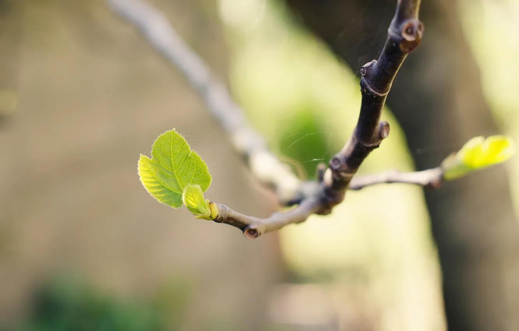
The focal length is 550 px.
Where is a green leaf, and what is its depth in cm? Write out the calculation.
Location: (172, 169)
Edge pixels: (166, 131), (179, 207)
Span in the image = √((179 − 166)² + (207 − 131)²) = 77 px
Real span ≈ 2.8 cm
Distance = focal length × real span / span in the image = 550 × 2.8 / 77 = 20.0 cm
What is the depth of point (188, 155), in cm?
19.5
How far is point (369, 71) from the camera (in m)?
0.192
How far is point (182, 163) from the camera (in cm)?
19.8
